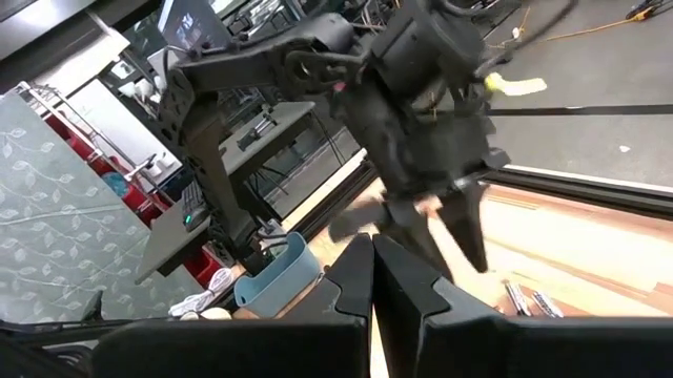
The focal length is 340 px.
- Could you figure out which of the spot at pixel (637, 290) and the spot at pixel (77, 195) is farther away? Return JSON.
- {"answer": "spot at pixel (77, 195)"}
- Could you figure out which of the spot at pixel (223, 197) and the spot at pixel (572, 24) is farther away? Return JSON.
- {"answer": "spot at pixel (572, 24)"}
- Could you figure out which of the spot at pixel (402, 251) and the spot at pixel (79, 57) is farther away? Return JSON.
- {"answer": "spot at pixel (79, 57)"}
